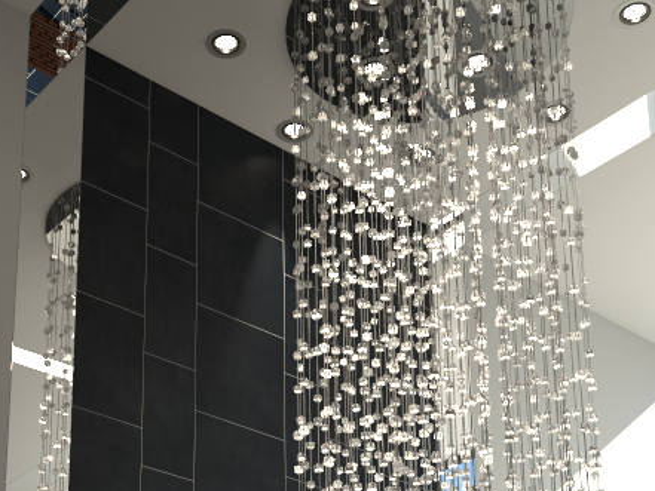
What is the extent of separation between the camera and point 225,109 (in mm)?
6950

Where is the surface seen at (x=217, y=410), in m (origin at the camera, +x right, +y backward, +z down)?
(-0.52, -6.12, 0.75)

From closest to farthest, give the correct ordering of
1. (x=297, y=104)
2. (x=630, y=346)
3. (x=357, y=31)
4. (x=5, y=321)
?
(x=5, y=321) < (x=357, y=31) < (x=297, y=104) < (x=630, y=346)

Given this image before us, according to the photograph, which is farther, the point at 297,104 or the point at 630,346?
the point at 630,346

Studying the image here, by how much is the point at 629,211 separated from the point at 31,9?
3506 millimetres

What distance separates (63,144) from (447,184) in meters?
2.32

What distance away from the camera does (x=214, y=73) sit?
6732 millimetres

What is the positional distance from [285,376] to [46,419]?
1.48 meters

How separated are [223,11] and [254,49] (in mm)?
283

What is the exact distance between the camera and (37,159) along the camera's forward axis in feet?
19.8

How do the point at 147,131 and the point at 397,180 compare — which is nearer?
the point at 397,180

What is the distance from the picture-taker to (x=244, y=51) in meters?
6.61

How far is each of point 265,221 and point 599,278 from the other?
2540mm

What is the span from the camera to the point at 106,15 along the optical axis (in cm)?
638

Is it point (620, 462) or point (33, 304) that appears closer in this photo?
point (33, 304)

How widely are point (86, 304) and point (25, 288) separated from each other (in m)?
0.31

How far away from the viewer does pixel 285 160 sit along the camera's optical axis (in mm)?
7211

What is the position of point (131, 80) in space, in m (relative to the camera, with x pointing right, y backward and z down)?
(-0.95, -6.65, -0.75)

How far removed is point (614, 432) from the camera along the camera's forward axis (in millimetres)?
8391

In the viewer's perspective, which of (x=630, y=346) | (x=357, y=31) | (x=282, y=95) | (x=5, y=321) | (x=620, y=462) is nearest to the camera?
(x=5, y=321)

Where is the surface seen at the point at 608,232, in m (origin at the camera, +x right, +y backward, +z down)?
(1.64, -7.99, -0.05)

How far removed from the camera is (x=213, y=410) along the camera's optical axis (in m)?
6.10

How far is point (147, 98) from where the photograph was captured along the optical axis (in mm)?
6675
